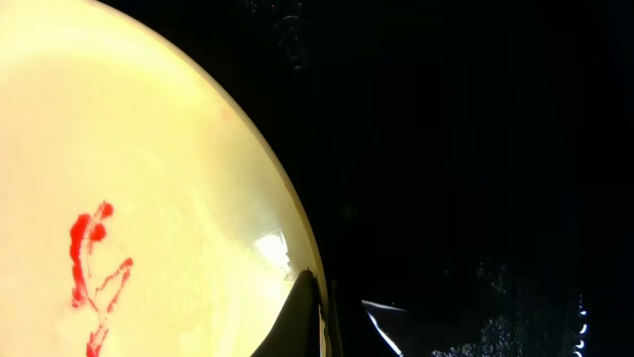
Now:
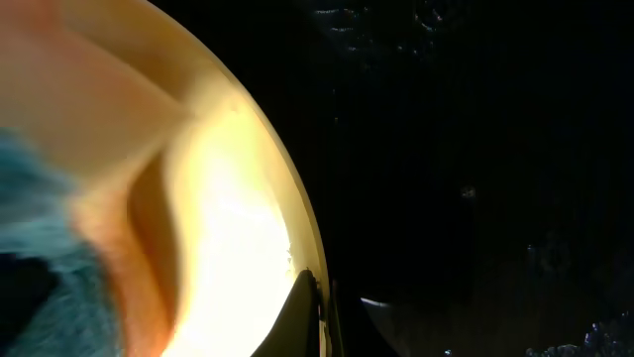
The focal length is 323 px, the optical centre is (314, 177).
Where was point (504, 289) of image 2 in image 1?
[401, 298]
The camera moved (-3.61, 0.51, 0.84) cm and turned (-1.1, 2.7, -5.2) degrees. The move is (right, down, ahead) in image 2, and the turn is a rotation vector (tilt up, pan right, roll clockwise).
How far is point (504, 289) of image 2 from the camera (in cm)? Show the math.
Same point in image 1: (401, 298)
Lens distortion: small
Corrected for the turn = (401, 298) rotated by (1.1, -2.7, 5.2) degrees = (374, 296)
Disparity in x = 374 - 504 = -130 px
Pixels from centre = 374 - 314 = 60 px
Depth = (focal length * move right - pixels from centre * move ahead) / disparity = (323 * (-3.61) - 60 * 0.84) / (-130) = (-1166.03 - 50.4) / (-130) = -1216.43 / (-130) = 9.4 cm
